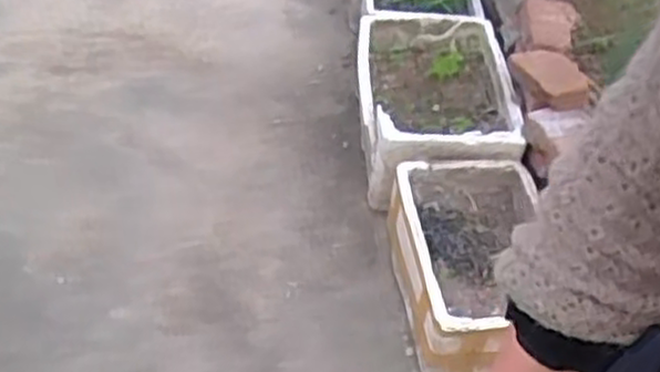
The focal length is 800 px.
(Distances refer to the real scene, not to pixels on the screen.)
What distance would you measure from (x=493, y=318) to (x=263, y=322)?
17.14 inches

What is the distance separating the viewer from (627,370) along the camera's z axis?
479 millimetres

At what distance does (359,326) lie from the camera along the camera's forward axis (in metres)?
1.554

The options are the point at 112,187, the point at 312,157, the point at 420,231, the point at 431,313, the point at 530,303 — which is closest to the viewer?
the point at 530,303

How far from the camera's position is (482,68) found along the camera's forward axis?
1.844 metres

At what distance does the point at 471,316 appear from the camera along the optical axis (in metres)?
1.438

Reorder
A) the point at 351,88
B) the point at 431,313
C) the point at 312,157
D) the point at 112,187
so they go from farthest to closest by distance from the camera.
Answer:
1. the point at 351,88
2. the point at 312,157
3. the point at 112,187
4. the point at 431,313

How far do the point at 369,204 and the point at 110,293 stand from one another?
599mm

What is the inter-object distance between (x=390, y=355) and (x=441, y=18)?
0.874m

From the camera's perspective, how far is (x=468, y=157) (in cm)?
165.3

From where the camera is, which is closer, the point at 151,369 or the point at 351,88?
the point at 151,369

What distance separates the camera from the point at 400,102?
1786mm

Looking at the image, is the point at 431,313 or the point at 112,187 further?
the point at 112,187

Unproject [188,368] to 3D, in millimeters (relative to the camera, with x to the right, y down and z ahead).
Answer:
(-259, 334, 1446)

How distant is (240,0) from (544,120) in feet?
3.313

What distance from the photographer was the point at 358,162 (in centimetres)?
188.5

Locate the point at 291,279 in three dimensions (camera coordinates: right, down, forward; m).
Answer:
(-0.077, 0.188, 1.598)

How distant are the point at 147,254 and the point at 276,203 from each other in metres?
0.316

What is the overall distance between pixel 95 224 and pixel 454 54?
0.894m

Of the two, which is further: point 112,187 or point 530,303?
point 112,187

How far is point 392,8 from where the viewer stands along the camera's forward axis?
1.971m

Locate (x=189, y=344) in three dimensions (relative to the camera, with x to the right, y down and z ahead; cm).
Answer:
(-26.3, 29.8, 148.0)

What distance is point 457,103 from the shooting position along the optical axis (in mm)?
1794
